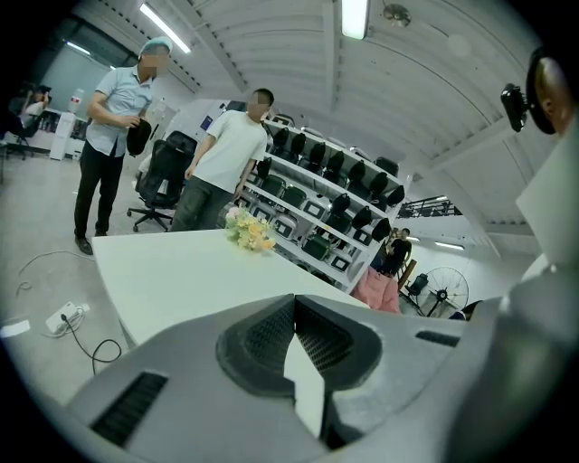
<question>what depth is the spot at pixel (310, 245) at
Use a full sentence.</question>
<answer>The spot at pixel (310, 245) appears at a camera distance of 159.4 centimetres.</answer>
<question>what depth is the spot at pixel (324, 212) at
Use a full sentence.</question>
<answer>The spot at pixel (324, 212) appears at a camera distance of 154.3 centimetres.</answer>
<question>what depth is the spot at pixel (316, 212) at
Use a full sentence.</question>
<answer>The spot at pixel (316, 212) appears at a camera distance of 155.9 centimetres.</answer>
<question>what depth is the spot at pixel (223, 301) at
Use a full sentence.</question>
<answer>The spot at pixel (223, 301) appears at a camera distance of 25.1 centimetres.</answer>
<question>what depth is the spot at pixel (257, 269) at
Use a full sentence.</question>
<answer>The spot at pixel (257, 269) appears at a camera distance of 44.5 centimetres.</answer>
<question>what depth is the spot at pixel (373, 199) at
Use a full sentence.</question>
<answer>The spot at pixel (373, 199) appears at a camera distance of 141.8 centimetres.</answer>
